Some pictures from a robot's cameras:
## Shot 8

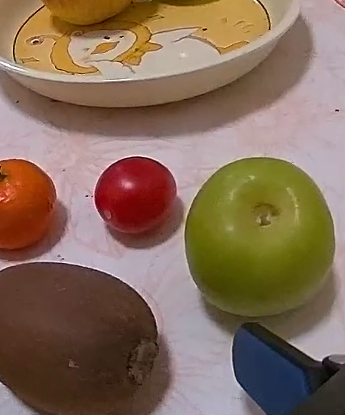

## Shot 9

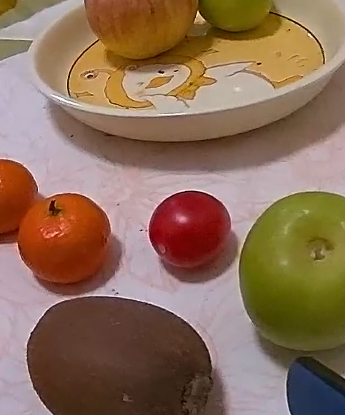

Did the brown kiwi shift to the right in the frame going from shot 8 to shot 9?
Yes.

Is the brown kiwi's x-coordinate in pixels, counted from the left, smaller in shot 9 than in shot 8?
No.

